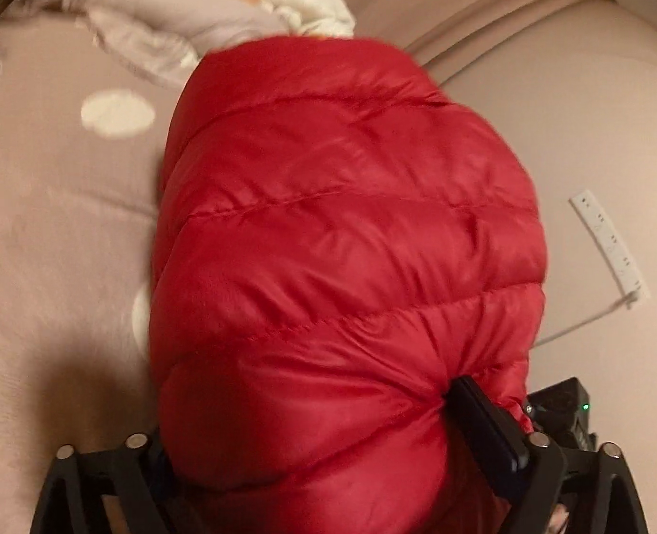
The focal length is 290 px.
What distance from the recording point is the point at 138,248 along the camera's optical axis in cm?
13.4

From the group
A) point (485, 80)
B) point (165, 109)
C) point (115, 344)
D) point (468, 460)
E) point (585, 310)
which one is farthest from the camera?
point (485, 80)

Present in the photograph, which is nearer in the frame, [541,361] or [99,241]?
[99,241]

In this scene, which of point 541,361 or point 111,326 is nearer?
point 111,326

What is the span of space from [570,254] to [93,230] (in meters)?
1.07

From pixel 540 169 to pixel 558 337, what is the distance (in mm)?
596

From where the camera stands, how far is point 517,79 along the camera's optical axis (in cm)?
93.2

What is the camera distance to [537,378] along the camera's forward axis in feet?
2.29

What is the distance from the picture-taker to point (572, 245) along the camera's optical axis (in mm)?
708

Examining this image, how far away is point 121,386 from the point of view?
3.67 inches

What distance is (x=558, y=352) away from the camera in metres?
0.67

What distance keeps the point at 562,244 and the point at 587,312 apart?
0.23 m

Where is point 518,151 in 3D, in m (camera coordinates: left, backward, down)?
(-0.717, -0.907, -0.467)

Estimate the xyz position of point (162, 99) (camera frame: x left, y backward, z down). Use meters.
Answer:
(0.153, -0.211, -0.160)

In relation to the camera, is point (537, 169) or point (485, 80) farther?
point (485, 80)

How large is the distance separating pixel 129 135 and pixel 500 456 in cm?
26.6

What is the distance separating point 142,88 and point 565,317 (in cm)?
106.9

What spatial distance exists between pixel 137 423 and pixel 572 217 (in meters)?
1.11

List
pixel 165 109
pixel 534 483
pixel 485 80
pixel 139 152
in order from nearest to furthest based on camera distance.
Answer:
pixel 534 483
pixel 139 152
pixel 165 109
pixel 485 80

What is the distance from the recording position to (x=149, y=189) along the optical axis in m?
0.16

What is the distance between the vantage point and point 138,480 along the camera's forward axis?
4.7 cm

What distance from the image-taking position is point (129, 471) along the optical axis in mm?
49

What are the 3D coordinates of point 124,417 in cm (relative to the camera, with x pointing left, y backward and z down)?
(8.4, -8.7, 5.8)
